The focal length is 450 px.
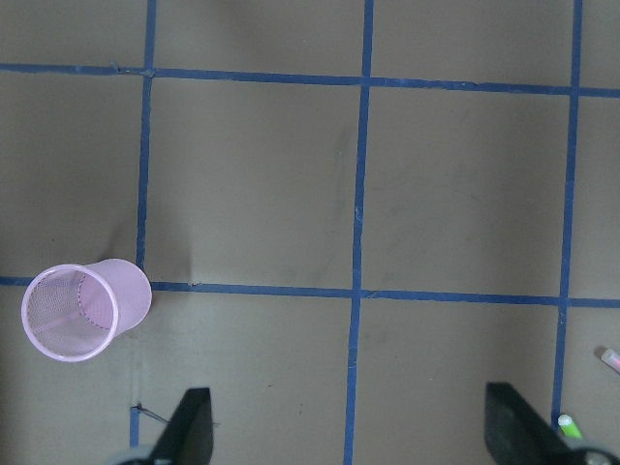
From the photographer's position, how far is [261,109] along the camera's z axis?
0.507m

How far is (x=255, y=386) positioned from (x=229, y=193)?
0.223 m

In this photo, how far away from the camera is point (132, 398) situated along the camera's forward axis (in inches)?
20.31

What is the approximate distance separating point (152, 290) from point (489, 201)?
1.301 ft

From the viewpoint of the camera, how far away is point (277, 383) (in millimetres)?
517

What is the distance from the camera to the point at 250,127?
507 mm

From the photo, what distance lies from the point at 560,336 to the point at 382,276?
0.218 metres

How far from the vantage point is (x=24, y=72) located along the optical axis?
50.2 centimetres

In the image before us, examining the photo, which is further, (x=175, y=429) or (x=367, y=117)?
(x=367, y=117)

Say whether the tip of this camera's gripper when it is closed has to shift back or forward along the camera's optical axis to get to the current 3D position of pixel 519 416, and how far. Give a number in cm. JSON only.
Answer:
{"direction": "back", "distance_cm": 3.8}

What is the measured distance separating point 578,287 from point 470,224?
0.146 m

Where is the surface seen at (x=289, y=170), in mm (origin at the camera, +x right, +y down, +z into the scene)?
(-26, -71, 509)

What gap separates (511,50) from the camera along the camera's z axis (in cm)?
50.8

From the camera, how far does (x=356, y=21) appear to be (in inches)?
19.86

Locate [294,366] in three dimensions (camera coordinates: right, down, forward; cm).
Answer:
(-2.1, 15.4, 51.7)

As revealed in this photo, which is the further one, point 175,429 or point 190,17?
point 190,17

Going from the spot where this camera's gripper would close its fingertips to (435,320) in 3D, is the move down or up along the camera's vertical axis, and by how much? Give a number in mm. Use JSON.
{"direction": "down", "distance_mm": 43}

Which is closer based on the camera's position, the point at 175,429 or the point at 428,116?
the point at 175,429

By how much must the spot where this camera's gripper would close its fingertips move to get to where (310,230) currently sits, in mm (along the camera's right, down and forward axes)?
(-14, -60, 352)

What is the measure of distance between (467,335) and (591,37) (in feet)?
1.207

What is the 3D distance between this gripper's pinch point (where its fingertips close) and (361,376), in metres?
0.377

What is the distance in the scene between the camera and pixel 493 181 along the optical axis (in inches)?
20.18

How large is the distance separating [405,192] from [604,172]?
23.0 cm

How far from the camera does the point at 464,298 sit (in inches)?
20.34

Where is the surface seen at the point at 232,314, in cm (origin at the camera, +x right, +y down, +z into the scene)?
(-9.0, 9.3, 51.4)
